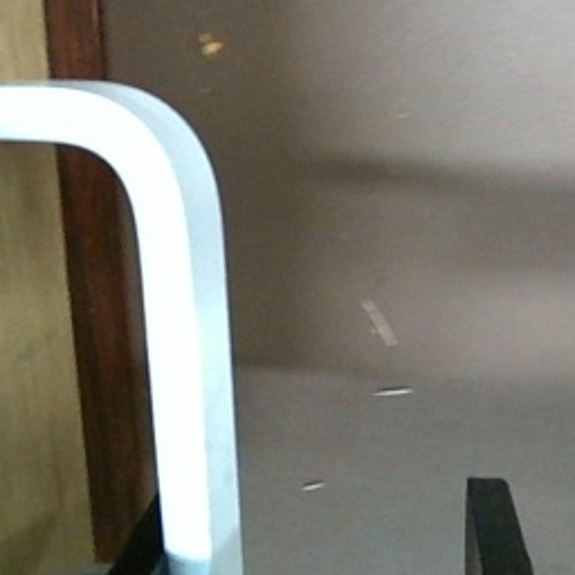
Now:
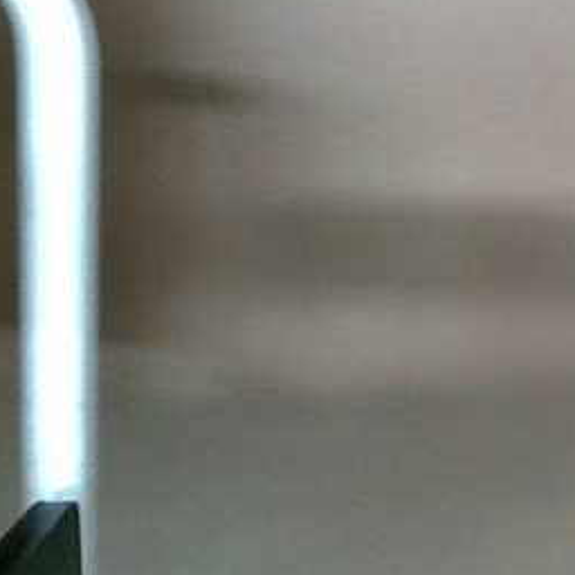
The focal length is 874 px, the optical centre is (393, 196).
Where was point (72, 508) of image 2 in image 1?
on the gripper
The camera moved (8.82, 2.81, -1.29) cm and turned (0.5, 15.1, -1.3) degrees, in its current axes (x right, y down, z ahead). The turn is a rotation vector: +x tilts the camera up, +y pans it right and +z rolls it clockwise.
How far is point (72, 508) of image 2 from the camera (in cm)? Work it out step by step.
In image 1: it moves with the camera, so can't triangulate
Estimated depth ≈ 14.8 cm
